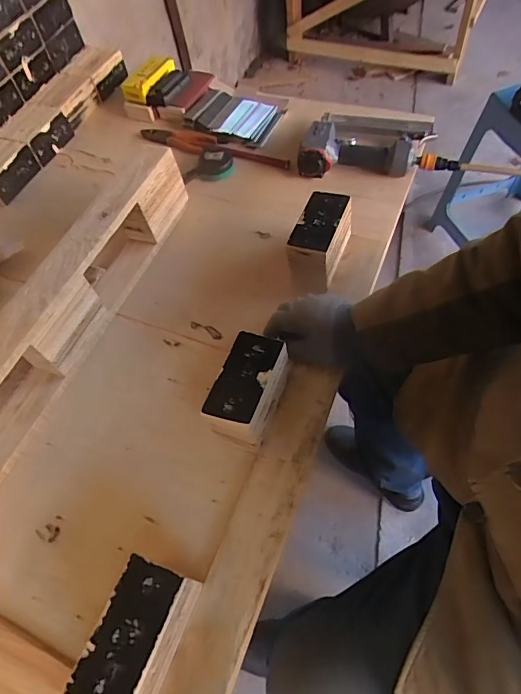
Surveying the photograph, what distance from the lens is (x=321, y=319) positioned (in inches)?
22.24

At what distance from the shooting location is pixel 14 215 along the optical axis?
2.674 feet

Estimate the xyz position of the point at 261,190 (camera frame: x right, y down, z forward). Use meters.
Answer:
(0.003, -0.294, 0.827)

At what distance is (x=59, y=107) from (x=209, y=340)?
631 mm

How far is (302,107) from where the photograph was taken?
950mm

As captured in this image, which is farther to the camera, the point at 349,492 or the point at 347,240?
the point at 349,492

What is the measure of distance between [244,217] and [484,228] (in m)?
1.186

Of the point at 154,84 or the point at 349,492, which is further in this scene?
the point at 349,492

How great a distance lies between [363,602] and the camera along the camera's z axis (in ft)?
1.771

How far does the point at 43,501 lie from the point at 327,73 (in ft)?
7.528

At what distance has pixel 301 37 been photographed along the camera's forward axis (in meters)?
2.137

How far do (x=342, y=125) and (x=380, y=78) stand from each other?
1.580 m

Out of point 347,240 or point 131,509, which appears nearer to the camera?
point 131,509

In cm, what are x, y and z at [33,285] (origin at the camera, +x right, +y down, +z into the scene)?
(-30.2, -8.2, 58.8)

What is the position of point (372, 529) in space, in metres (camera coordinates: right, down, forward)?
(0.265, 0.433, 1.049)

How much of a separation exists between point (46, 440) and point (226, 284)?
34.9cm

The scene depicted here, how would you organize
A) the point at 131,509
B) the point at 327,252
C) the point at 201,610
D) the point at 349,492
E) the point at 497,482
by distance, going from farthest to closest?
1. the point at 349,492
2. the point at 327,252
3. the point at 131,509
4. the point at 201,610
5. the point at 497,482

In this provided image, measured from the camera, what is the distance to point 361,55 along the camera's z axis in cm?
196.4

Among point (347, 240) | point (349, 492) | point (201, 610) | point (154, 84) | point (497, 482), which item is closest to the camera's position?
point (497, 482)

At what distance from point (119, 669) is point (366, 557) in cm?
76.9

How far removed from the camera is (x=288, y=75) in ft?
7.117

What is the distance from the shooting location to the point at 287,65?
2154mm

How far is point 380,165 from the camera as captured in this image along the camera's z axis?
81.3 cm
